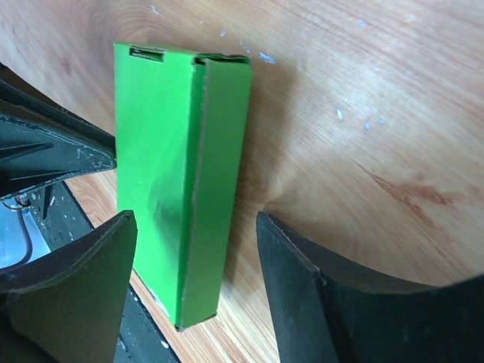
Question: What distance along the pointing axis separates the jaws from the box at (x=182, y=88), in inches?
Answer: approx. 0.8 in

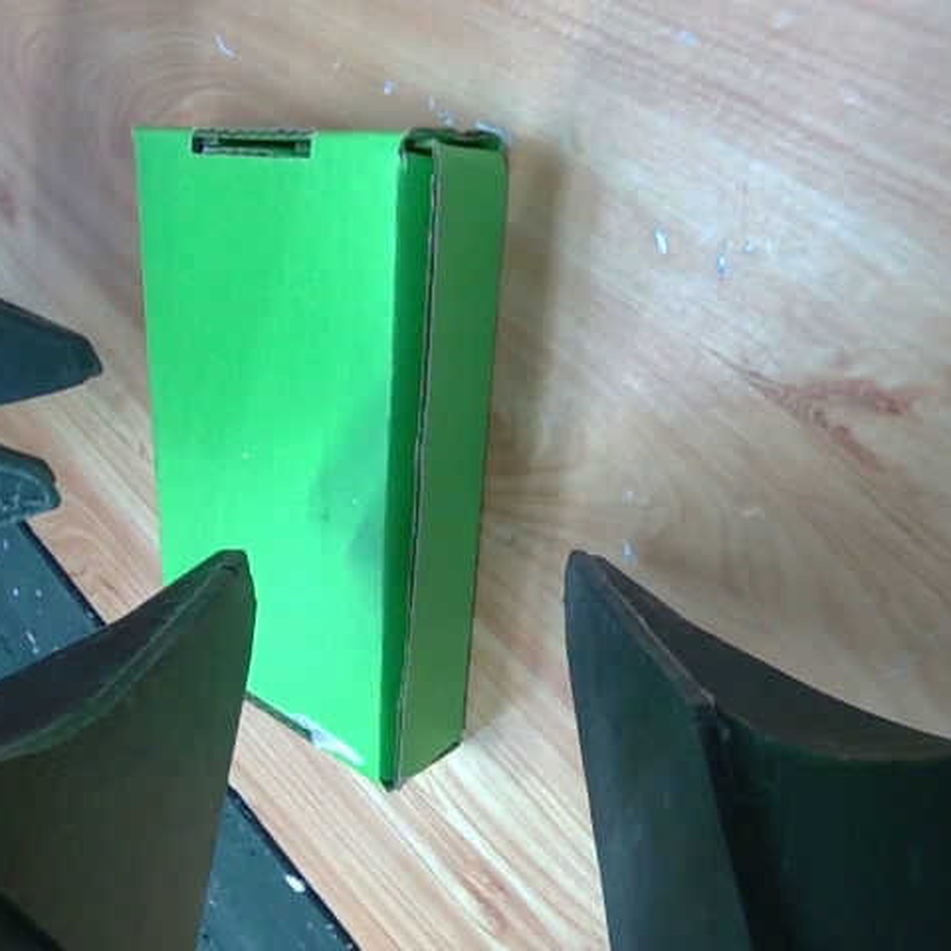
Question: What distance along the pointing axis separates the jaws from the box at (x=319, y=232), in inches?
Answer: approx. 1.8 in

